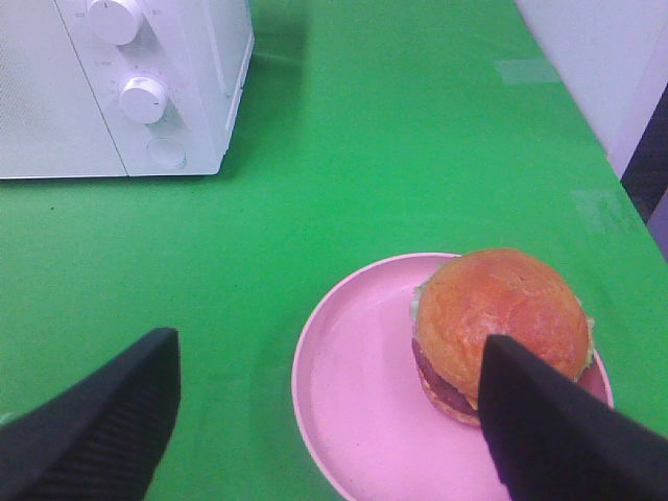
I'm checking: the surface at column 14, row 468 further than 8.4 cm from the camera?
nope

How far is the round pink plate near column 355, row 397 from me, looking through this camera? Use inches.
14.7 in

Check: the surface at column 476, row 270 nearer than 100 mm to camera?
nope

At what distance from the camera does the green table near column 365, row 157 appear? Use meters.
0.551 m

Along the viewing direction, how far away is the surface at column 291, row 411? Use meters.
0.367 m

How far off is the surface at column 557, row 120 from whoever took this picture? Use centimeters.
58.6 cm

